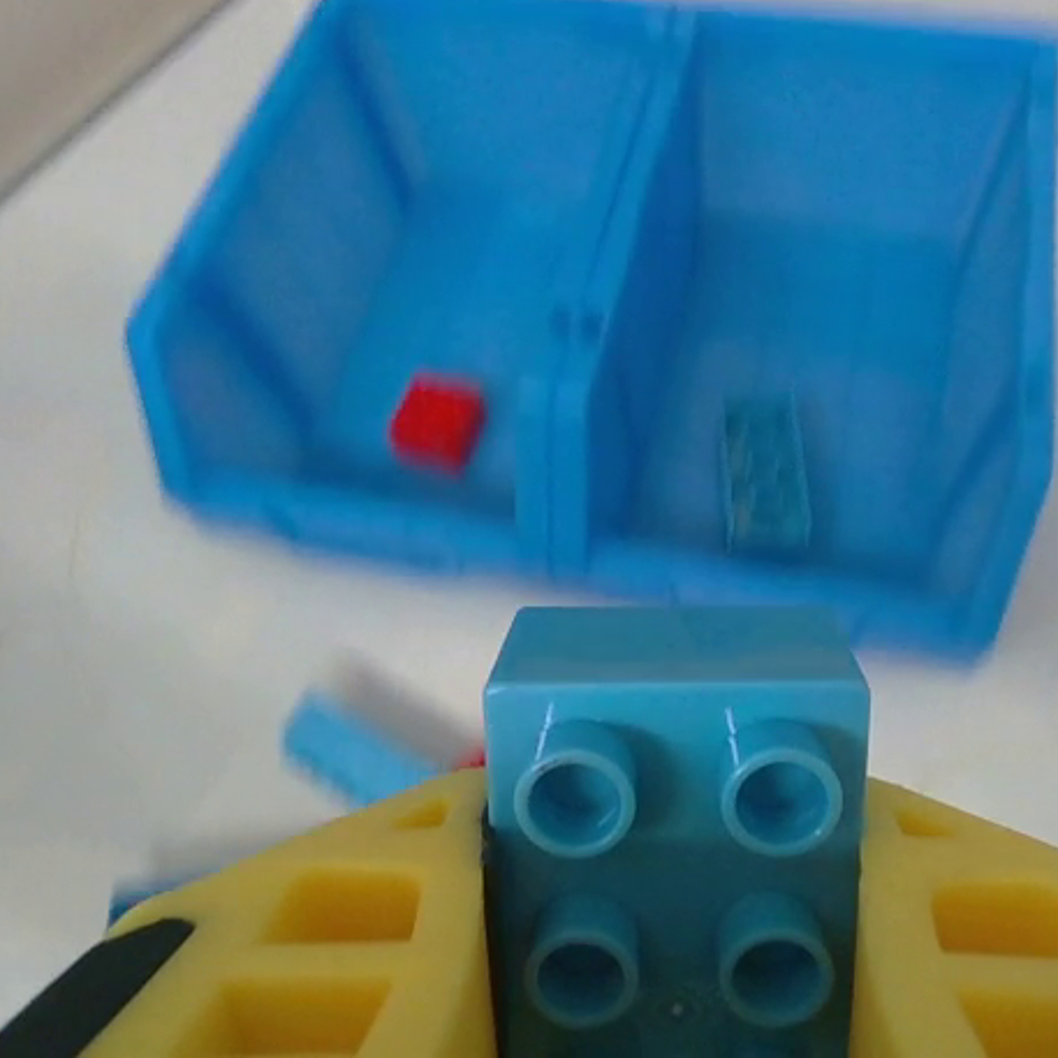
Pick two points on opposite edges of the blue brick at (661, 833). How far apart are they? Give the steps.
Actual span ≈ 3.0 cm
Edge pixels: (491, 833), (862, 833)
Apparent span = 862 - 491 = 371 px
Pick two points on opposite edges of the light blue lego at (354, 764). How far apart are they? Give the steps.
Actual span ≈ 2.6 cm
Edge pixels: (337, 792), (378, 728)
Apparent span = √((378 - 337)² + (792 - 728)²) = 76 px
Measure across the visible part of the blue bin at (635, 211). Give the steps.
Actual span ≈ 30.2 cm
Edge pixels: (173, 252), (1052, 348)
Apparent span = √((1052 - 173)² + (348 - 252)²) = 884 px
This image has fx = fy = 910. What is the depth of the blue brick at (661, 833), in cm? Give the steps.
Depth = focal length × actual span / apparent span = 910 × 3.0 / 371 = 7.4 cm
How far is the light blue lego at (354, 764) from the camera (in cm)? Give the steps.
Depth = focal length × actual span / apparent span = 910 × 2.6 / 76 = 31.1 cm
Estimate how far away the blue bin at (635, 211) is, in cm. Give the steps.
Depth = focal length × actual span / apparent span = 910 × 30.2 / 884 = 31.1 cm
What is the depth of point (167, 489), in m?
0.340
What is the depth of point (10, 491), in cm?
40.8
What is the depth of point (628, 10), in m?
0.370
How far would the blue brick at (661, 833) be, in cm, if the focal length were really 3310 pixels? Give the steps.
Depth = focal length × actual span / apparent span = 3310 × 3.0 / 371 = 26.8 cm
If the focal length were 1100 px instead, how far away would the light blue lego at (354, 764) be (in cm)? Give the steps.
Depth = focal length × actual span / apparent span = 1100 × 2.6 / 76 = 37.6 cm
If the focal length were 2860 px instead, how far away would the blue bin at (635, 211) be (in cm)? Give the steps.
Depth = focal length × actual span / apparent span = 2860 × 30.2 / 884 = 97.7 cm
